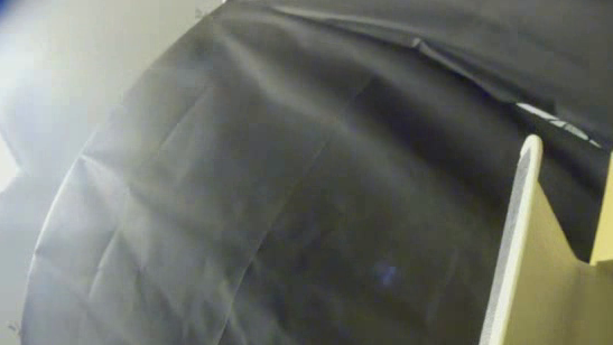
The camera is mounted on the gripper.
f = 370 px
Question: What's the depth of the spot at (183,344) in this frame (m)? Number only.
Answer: 0.713

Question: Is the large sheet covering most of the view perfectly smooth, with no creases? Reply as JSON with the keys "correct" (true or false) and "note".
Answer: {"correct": false, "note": "The large sheet has visible creases and folds."}

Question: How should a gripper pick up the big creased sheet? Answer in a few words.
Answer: Pinch a raised fold or edge

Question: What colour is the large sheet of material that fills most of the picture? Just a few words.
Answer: Black or dark grey

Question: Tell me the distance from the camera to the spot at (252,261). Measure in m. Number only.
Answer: 0.775

